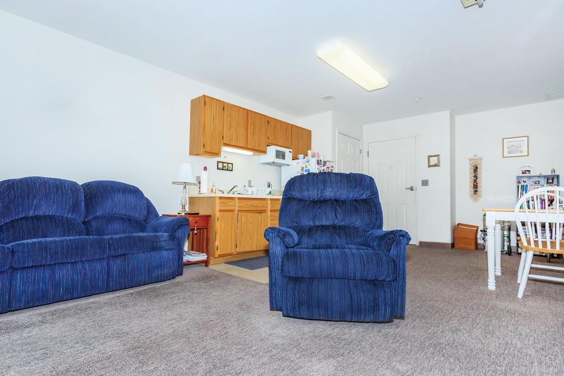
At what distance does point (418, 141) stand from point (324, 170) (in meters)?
2.04

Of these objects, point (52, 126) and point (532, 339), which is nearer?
point (532, 339)

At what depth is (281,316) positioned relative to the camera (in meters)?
2.06

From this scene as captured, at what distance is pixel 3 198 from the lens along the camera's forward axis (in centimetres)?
242

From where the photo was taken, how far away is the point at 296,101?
516cm

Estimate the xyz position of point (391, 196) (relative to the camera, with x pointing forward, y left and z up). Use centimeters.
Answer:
(630, -223, -17)

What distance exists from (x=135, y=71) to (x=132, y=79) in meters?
0.12

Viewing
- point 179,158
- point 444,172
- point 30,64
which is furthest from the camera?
point 444,172

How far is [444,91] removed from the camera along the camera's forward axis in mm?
4715

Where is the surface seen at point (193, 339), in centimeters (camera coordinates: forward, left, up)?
(170, 50, -84)

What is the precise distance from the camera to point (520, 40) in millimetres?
3236

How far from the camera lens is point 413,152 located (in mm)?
6064

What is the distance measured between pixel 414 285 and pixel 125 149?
347 centimetres

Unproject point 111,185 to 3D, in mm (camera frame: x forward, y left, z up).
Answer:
(3136, 1767, 25)

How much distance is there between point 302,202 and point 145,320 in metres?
1.43

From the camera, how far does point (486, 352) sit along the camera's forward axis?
1601mm

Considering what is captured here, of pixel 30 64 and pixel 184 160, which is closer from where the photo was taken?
pixel 30 64

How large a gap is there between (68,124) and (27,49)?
75 cm

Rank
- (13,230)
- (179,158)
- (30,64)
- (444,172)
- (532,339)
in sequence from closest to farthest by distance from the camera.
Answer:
(532,339) → (13,230) → (30,64) → (179,158) → (444,172)

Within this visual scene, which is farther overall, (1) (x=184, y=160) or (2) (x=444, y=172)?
(2) (x=444, y=172)

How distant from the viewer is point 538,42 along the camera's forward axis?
10.7 feet

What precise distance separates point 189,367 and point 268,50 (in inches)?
124

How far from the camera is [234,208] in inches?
158
